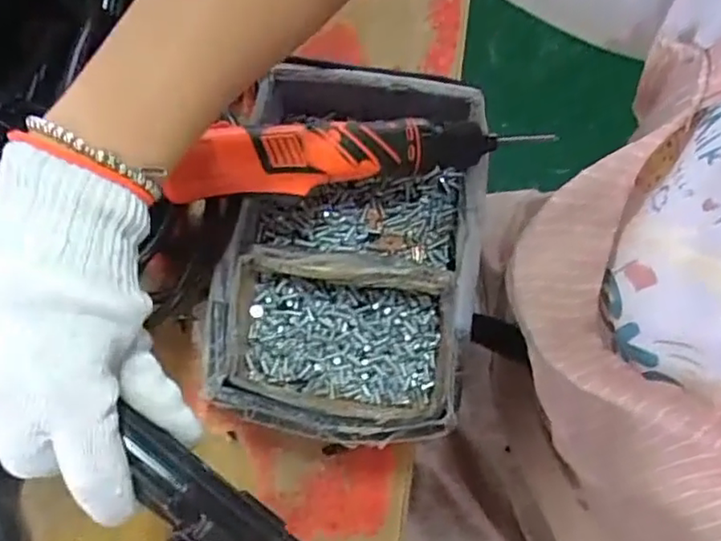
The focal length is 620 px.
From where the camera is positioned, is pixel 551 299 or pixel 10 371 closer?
pixel 10 371

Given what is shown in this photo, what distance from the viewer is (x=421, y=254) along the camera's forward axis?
481 mm

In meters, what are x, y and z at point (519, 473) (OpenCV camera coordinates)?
(0.133, 0.170, 0.518)

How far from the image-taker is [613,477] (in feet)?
1.03

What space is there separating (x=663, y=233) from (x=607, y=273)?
0.134 feet

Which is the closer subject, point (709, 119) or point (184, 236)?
point (709, 119)

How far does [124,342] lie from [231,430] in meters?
0.21

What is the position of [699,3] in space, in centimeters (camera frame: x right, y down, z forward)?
(13.2, -10.4, 24.2)

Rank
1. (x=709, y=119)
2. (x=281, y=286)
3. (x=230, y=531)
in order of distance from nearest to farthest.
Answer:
(x=709, y=119)
(x=230, y=531)
(x=281, y=286)

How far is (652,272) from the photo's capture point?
261 mm

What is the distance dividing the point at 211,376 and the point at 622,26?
311 millimetres

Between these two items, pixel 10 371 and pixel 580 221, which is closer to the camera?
pixel 10 371

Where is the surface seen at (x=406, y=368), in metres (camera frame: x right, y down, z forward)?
(0.033, 0.070, 0.445)

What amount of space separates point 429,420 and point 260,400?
0.363ft

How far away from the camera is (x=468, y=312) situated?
0.42 m

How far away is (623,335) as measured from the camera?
0.28 m

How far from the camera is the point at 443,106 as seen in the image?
1.611ft

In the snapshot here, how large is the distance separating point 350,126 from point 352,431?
0.20 m

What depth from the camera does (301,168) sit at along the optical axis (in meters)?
0.41

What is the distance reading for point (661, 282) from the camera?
0.849 feet

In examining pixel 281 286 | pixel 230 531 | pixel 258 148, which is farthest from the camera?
pixel 281 286

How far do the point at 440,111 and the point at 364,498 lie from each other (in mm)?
300

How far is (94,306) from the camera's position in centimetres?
24.8
